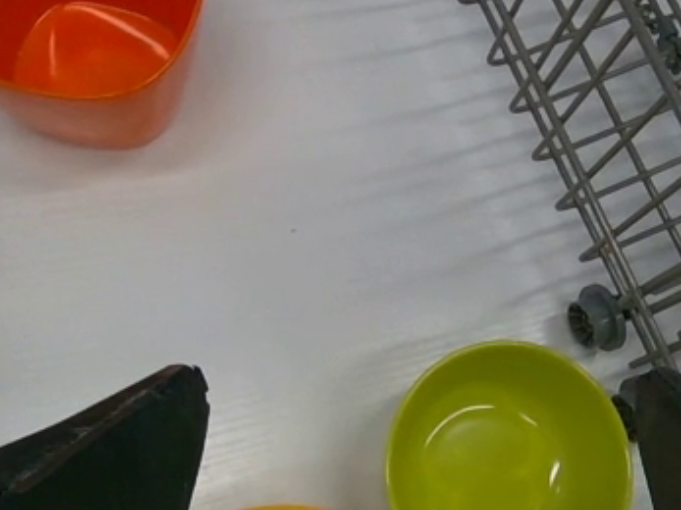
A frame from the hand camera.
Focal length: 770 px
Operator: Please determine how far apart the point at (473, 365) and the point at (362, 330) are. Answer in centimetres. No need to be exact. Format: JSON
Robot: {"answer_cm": 6}
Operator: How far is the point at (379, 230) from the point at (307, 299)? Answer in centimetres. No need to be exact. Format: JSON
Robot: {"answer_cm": 5}
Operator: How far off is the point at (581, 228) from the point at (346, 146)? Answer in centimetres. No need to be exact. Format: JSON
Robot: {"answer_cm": 14}
